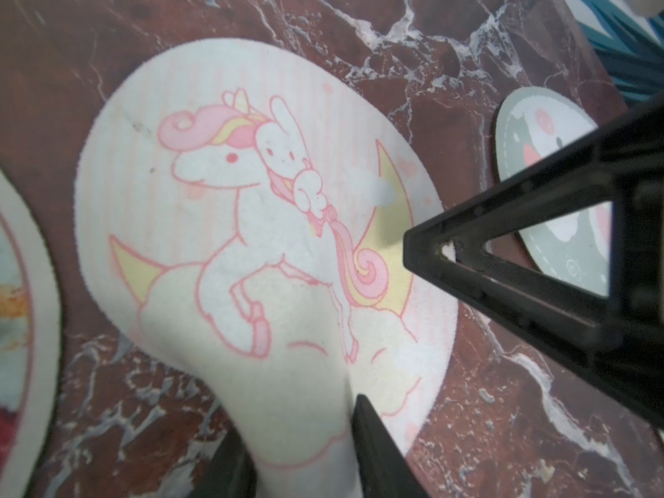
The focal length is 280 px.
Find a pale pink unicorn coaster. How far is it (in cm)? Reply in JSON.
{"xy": [255, 189], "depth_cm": 9.8}
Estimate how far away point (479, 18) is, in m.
0.225
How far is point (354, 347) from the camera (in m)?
0.113
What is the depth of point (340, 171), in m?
0.133
